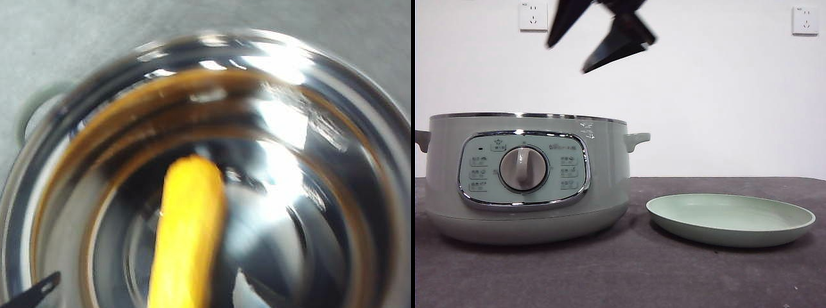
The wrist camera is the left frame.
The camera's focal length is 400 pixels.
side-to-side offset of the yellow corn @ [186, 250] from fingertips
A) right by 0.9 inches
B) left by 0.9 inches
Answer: A) right by 0.9 inches
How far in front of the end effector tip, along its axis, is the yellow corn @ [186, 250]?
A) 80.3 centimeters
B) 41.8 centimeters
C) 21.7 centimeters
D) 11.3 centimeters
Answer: D) 11.3 centimeters
